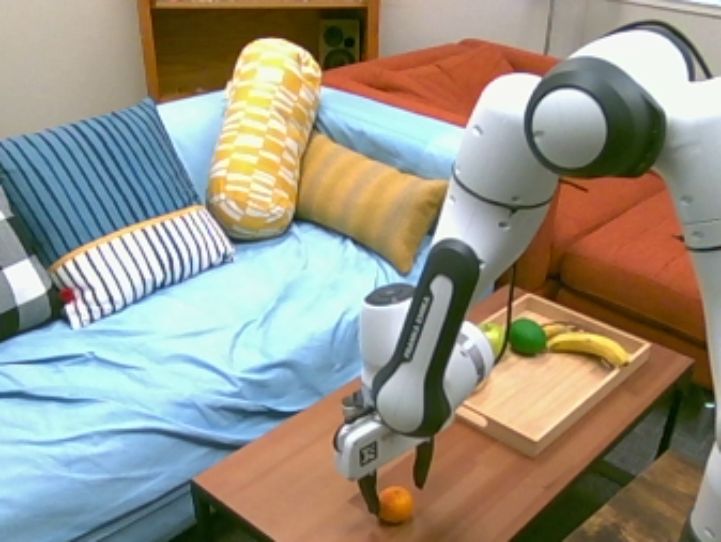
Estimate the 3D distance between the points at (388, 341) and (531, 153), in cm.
31.7
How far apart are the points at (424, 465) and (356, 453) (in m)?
0.16
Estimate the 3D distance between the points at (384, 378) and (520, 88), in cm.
35.4
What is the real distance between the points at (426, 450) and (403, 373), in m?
0.29
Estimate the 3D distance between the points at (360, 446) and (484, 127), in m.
0.46
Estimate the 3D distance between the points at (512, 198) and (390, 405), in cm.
27.8
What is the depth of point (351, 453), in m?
1.13
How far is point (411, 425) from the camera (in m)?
0.99
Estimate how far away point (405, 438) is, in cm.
118.6
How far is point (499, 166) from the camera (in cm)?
85.0
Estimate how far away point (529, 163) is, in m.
0.84
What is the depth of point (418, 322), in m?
0.94
